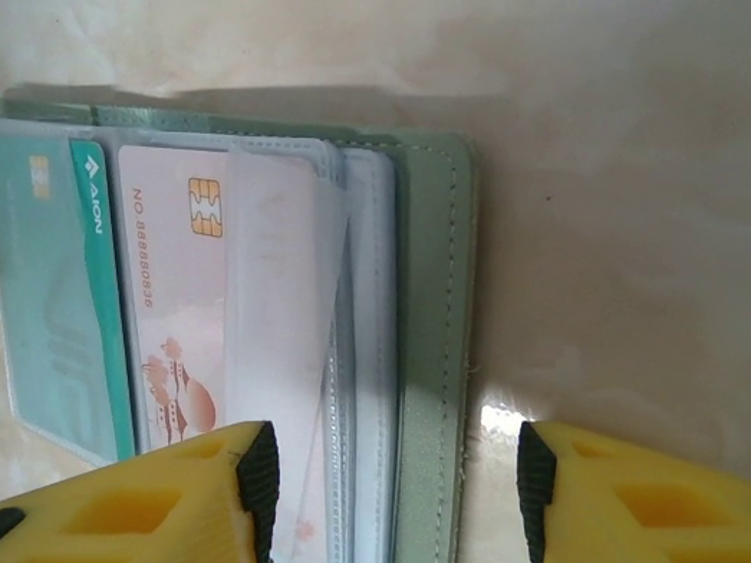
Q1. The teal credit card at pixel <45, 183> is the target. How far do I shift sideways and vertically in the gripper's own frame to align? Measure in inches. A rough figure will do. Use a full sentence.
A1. To line the gripper up with the teal credit card at pixel <45, 183> in its own frame, it should move 3 inches to the left and 1 inch up.

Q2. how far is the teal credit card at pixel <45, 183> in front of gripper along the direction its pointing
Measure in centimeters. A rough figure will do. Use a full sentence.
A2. Projected onto the approach axis, the distance from the fingertips to the teal credit card at pixel <45, 183> comes to 6 centimeters.

